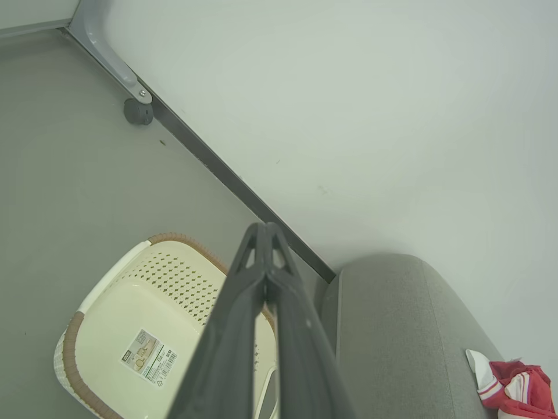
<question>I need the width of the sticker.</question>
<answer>8.0 cm.</answer>
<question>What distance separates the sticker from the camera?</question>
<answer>45.3 cm.</answer>
